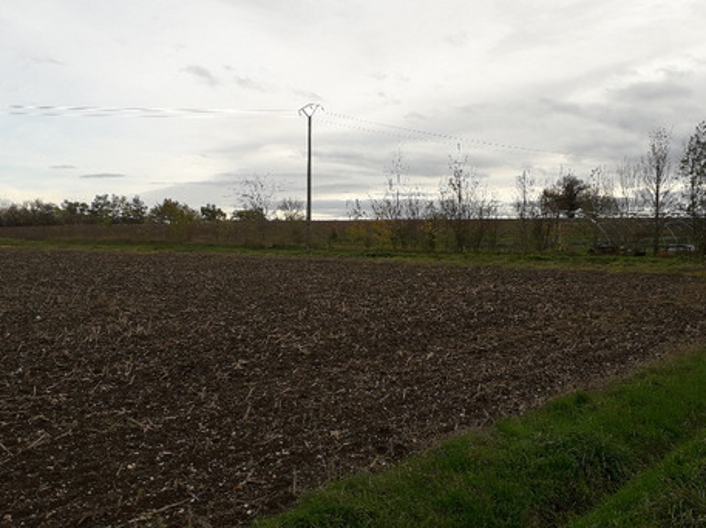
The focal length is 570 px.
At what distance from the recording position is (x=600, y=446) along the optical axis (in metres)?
6.00

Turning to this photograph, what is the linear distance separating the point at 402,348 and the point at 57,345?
6515mm

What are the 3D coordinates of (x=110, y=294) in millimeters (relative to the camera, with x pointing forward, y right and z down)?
(18497, -7599, 959)

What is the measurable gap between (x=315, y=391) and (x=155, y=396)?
219cm

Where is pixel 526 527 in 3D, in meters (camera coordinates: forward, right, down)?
(4.98, 1.54, 2.34)

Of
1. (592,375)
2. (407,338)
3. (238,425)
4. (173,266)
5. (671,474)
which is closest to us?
(671,474)

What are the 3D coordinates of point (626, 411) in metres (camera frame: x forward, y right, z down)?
(6.89, 3.39, 1.83)

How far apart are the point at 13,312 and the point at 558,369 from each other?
13268 mm

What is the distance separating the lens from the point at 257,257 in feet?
119

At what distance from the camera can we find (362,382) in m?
8.51

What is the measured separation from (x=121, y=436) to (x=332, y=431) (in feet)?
7.73

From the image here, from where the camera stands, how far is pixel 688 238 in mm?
35335

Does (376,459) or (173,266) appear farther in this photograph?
(173,266)

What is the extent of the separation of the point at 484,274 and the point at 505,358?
15415 mm

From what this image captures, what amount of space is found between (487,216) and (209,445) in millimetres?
32688

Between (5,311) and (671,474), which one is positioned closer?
(671,474)

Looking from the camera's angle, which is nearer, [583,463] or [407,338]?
[583,463]

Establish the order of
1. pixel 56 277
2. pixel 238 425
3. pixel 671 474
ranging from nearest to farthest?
pixel 671 474 → pixel 238 425 → pixel 56 277

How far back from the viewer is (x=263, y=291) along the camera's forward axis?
19258 millimetres

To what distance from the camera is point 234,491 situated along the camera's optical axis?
203 inches

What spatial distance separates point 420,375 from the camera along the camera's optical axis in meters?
8.81

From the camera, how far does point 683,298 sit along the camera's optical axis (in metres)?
16.9

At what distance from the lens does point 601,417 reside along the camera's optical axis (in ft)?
21.8
